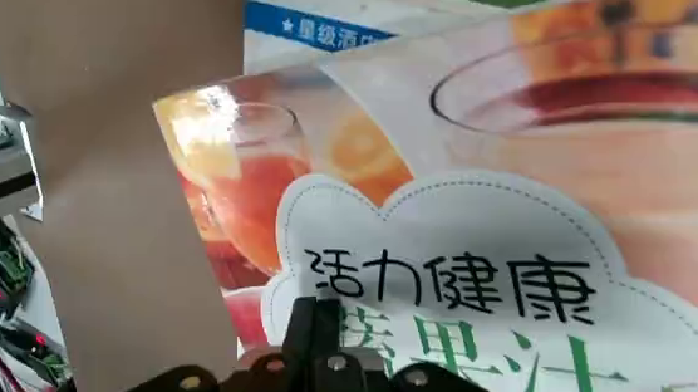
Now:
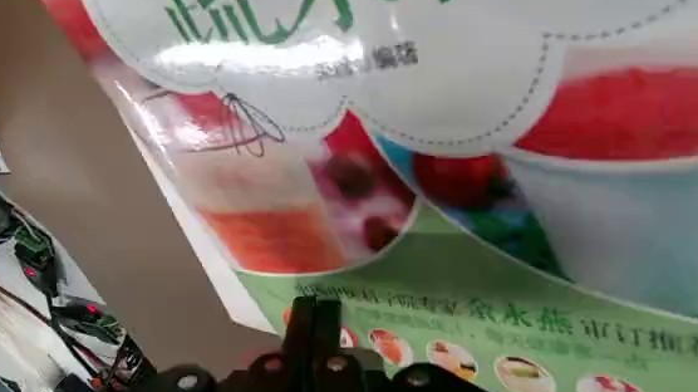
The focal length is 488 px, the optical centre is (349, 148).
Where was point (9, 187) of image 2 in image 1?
[27, 226]
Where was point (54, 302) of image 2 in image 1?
[2, 321]
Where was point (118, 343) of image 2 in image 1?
[56, 384]
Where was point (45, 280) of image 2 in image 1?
[8, 304]
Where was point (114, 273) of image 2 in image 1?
[97, 333]
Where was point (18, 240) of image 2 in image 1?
[0, 261]
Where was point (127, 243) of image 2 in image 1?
[129, 320]
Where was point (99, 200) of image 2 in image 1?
[122, 278]
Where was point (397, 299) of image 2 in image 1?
out of view
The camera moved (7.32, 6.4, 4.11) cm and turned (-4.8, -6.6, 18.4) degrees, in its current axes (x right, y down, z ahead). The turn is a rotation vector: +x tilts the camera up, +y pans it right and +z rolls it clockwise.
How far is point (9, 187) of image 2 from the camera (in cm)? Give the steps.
Match in image 1: (27, 226)
Lens distortion: small
With the camera's turn undone = (27, 226) rotated by (4.8, 6.6, -18.4) degrees = (137, 263)
Parallax in x = 137 - 9 = 128 px
Pixels from centre = 137 - 349 = -212 px
Depth = (focal length * move right - pixels from centre * move ahead) / parallax = (488 * 7.32 - (-212) * 4.11) / 128 = (3572.16 - (-871.32)) / 128 = 4443.48 / 128 = 34.7 cm
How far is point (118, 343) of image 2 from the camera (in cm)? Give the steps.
Match in image 1: (56, 384)
Lens distortion: small
With the camera's turn undone = (56, 384) rotated by (4.8, 6.6, -18.4) degrees = (210, 390)
Parallax in x = 210 - 118 = 92 px
Pixels from centre = 210 - 349 = -139 px
Depth = (focal length * move right - pixels from centre * move ahead) / parallax = (488 * 7.32 - (-139) * 4.11) / 92 = (3572.16 - (-571.29)) / 92 = 4143.45 / 92 = 45.0 cm
